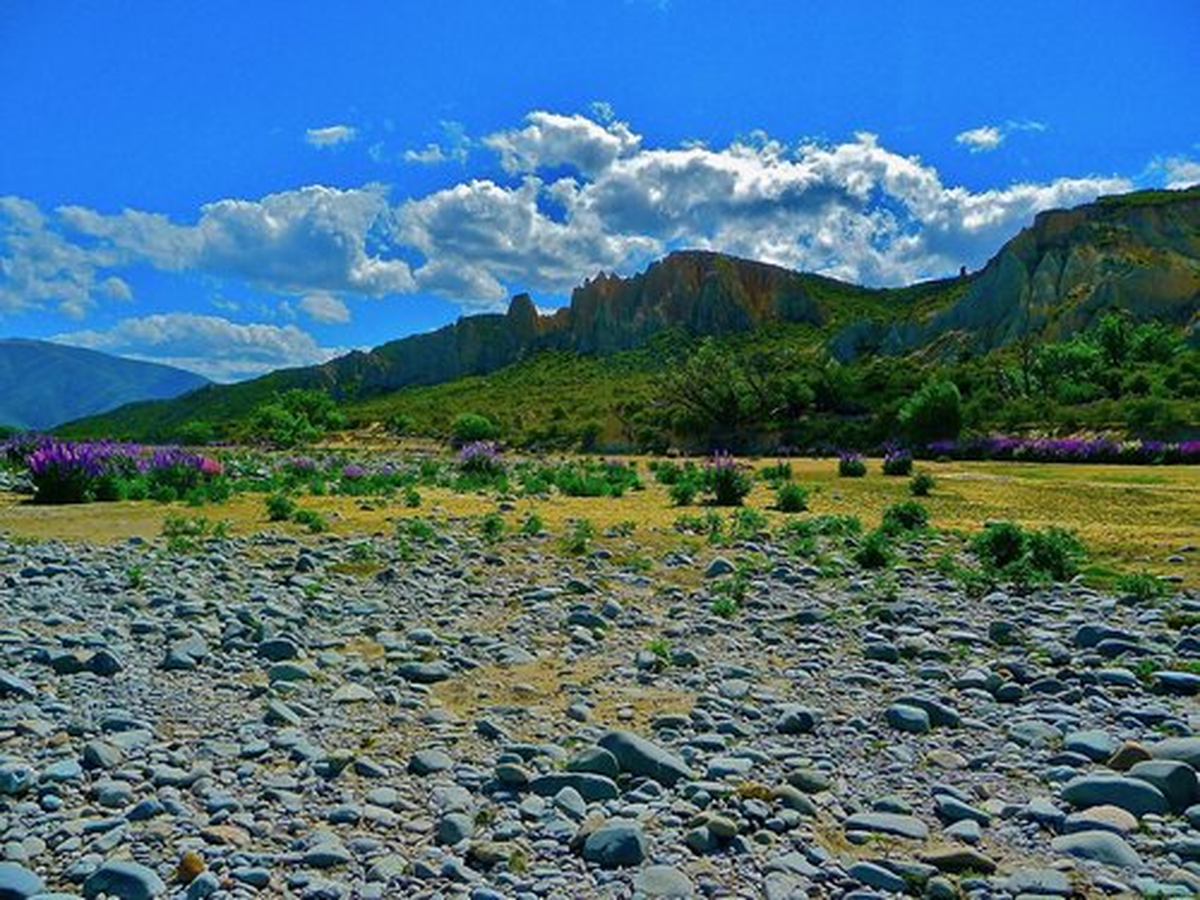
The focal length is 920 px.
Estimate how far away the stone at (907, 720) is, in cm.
684.0
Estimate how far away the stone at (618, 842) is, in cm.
480.9
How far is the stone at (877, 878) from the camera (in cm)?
455.9
